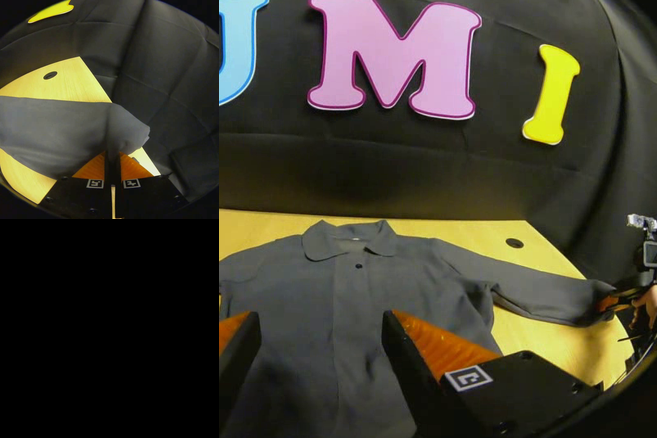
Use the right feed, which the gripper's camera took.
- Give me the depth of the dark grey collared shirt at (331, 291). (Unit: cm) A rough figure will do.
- Around 39cm.
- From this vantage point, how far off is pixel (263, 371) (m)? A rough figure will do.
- Around 0.22m.
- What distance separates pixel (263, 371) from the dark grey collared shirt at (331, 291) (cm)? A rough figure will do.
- Around 19cm.
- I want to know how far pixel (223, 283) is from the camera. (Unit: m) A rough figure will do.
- Around 0.33m.
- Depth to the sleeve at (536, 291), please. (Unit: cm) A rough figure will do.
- Around 53cm.
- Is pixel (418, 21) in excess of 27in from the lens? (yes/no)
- No.
